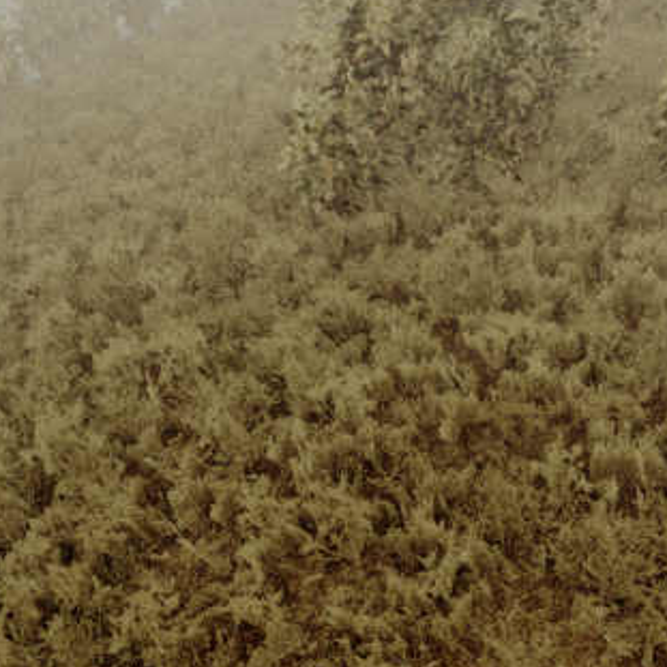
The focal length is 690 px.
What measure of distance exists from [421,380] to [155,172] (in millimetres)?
5563

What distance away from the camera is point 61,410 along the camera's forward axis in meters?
6.12

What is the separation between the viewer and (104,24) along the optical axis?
14.2 metres

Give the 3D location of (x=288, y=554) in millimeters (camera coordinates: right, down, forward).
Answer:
(-310, 1451, 4845)

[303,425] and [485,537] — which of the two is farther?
[303,425]

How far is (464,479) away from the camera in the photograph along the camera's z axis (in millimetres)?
4735

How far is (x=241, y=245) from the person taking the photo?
24.3ft

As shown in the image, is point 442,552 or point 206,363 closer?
point 442,552

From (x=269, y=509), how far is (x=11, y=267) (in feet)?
18.0

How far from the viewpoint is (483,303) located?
5917 mm

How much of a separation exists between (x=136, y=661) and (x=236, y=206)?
13.8 ft

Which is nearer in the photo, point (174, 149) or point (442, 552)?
point (442, 552)

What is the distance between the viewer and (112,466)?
5713 mm

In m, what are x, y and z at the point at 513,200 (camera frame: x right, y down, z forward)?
(1.78, -1.34, 6.73)

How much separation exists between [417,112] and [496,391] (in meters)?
3.07

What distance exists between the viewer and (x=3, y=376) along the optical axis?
6498 millimetres

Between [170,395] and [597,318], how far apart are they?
11.9 feet

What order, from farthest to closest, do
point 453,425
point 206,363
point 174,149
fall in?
point 174,149, point 206,363, point 453,425

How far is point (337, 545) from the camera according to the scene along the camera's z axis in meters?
4.52

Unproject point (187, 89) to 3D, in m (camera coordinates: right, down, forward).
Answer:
(-2.51, -4.22, 11.28)

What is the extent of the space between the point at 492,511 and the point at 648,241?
262 centimetres

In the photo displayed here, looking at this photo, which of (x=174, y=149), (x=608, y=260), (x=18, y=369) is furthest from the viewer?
(x=174, y=149)

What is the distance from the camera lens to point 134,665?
456 cm
